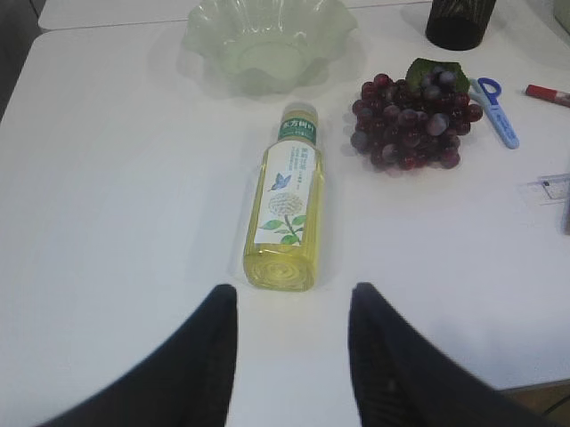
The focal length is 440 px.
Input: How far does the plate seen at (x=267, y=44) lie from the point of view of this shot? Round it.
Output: 62cm
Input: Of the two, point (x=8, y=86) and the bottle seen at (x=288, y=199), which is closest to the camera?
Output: the bottle seen at (x=288, y=199)
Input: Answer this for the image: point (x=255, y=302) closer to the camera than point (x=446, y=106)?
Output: yes
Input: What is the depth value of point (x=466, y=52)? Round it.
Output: 61cm
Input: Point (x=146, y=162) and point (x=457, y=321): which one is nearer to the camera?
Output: point (x=457, y=321)
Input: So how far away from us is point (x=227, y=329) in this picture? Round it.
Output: 10cm
